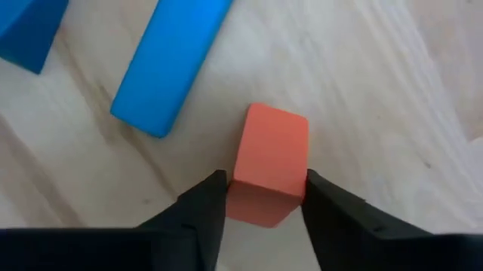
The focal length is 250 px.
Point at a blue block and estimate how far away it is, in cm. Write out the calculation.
Pixel: (183, 26)
Edge pixels: (140, 43), (198, 70)
Span in pixels = √((198 − 140)² + (70 − 43)²) = 64 px
True span ≈ 2.5 cm
Depth = focal length × true span ÷ span in pixels = 250 × 2.5 ÷ 64 = 9.8 cm
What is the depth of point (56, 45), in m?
0.108
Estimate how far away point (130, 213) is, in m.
0.121
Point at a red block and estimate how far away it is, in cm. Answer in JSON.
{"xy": [267, 187], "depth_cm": 9.1}
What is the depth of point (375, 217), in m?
0.064
